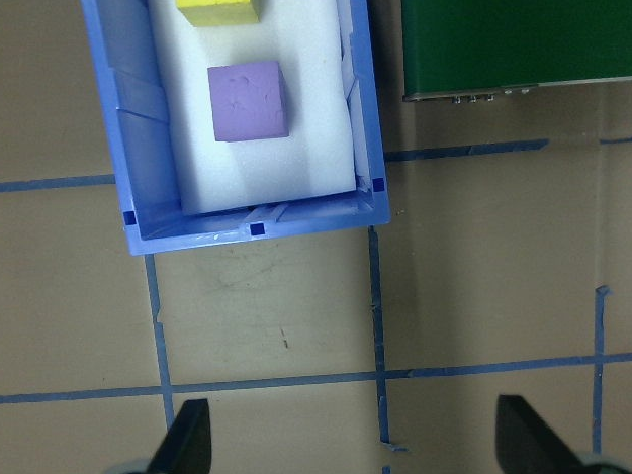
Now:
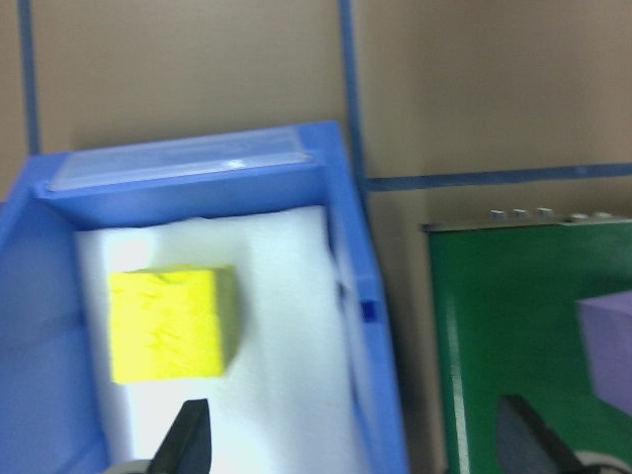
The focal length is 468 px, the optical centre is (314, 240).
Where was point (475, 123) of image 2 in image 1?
out of view
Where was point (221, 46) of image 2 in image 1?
out of view
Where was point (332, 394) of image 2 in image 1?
[302, 43]
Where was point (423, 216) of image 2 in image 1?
out of view
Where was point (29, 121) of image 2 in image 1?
out of view
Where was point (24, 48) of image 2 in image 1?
out of view
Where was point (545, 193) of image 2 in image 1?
out of view
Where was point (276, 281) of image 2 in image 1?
out of view
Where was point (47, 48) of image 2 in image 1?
out of view
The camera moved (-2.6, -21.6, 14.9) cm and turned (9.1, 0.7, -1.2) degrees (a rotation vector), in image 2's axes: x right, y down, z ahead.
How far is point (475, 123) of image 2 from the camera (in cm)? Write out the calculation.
In image 1: out of view, so can't triangulate
Depth by eye ≈ 33.8 cm
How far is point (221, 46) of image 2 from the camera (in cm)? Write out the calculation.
In image 1: out of view, so can't triangulate
Depth by eye ≈ 33.6 cm
